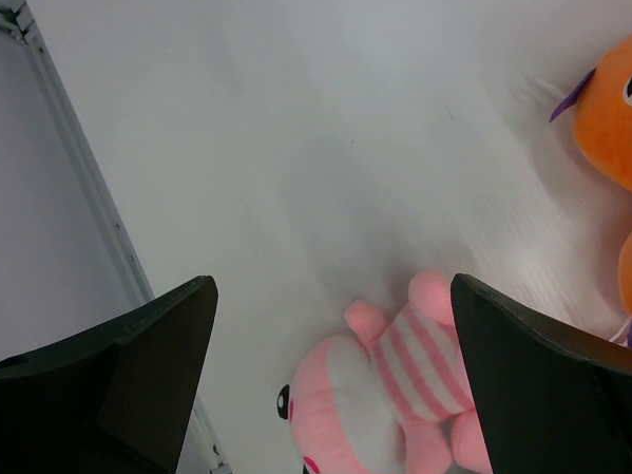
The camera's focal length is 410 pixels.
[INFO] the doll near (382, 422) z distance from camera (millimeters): 284
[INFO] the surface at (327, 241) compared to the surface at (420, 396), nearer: surface at (420, 396)
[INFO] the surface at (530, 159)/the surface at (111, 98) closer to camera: surface at (530, 159)
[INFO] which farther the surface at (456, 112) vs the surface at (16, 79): surface at (16, 79)
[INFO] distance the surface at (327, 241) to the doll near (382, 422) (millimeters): 159
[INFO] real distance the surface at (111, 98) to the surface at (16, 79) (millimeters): 180
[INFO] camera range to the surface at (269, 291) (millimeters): 399
